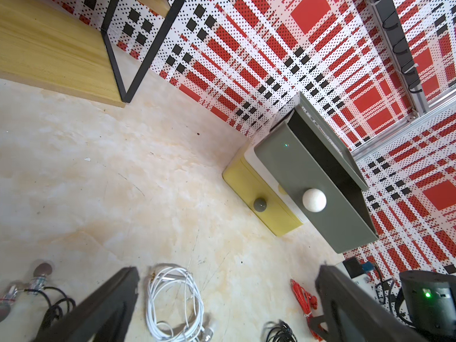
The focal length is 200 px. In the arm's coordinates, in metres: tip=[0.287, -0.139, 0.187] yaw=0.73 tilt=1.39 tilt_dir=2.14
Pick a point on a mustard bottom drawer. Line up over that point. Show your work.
Mustard bottom drawer: at (240, 176)
Where the gripper would land: (104, 340)
Gap right in the picture: about 0.146 m
Gap up in the picture: about 0.270 m
Picture right, in the arm's axes = (cos(yaw), sin(yaw)) = (cos(0.73), sin(0.73)) = (0.745, 0.667)
Picture up, in the arm's axes = (-sin(yaw), cos(yaw)) = (-0.667, 0.745)
Move = gap right * picture right + gap up * picture up = 0.146 * (0.745, 0.667) + 0.270 * (-0.667, 0.745) = (-0.071, 0.299) m
Goal = tip + move = (0.287, -0.139) + (-0.071, 0.299) = (0.216, 0.160) m
Distance to move = sqrt((-0.071)^2 + 0.299^2) = 0.307 m
Lined up to begin with (within 0.02 m)? 0.307 >= 0.02, so no
